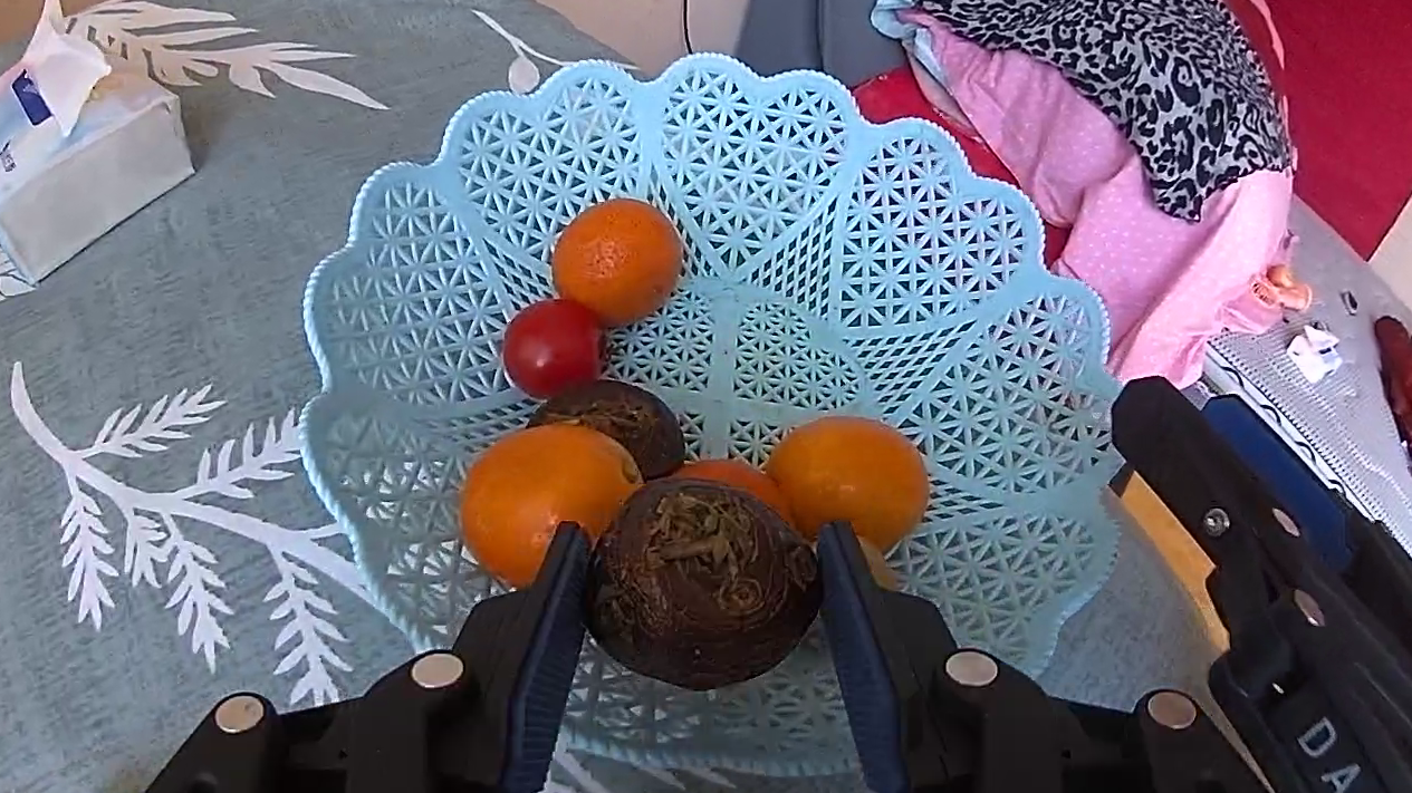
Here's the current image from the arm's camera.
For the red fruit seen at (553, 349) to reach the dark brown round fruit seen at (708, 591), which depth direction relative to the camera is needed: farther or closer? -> Closer.
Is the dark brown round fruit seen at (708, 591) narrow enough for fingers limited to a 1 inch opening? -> No.
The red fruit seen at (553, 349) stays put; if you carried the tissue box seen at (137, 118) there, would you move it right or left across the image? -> Right.
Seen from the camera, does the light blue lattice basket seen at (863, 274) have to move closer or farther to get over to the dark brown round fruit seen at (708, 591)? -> Closer.
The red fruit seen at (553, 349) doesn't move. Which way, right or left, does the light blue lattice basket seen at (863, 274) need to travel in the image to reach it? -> Left.
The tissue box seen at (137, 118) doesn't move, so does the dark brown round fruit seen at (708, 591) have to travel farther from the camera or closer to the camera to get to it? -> Farther.
